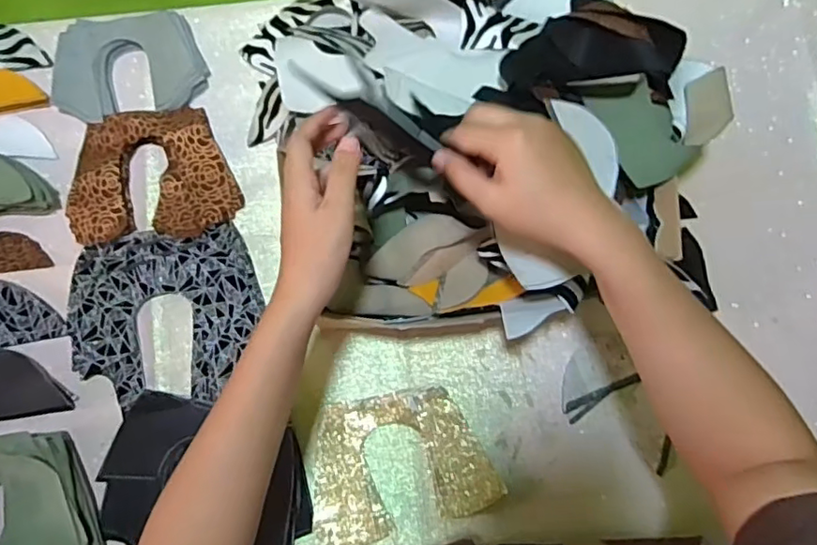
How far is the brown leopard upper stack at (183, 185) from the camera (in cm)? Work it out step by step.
Endpoints: (66, 201), (244, 200)
Physical span ~ 18.8 cm
Span in the image = sqrt((244 - 66)**2 + (201 - 200)**2) = 178 px
Focal length ~ 590 px
Distance = focal length * physical span / span in the image = 590 * 18.8 / 178 = 62.3 cm
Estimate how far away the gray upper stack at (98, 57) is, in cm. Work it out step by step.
Endpoints: (51, 90), (210, 72)
Physical span ~ 17.6 cm
Span in the image = sqrt((210 - 51)**2 + (90 - 72)**2) = 160 px
Distance = focal length * physical span / span in the image = 590 * 17.6 / 160 = 64.9 cm
